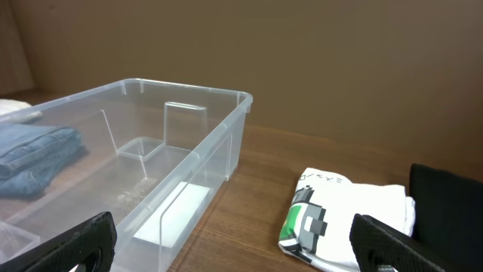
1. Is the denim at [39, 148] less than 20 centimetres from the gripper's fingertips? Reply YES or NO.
NO.
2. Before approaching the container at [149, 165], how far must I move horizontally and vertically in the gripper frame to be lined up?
16.8 centimetres to the left / 16.8 centimetres down.
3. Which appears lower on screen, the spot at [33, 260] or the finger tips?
The spot at [33, 260].
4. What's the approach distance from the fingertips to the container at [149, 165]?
~31.4 centimetres.
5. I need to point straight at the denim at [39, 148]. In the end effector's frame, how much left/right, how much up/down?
29.4 centimetres to the left / 9.4 centimetres down.
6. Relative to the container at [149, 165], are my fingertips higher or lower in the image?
Lower.
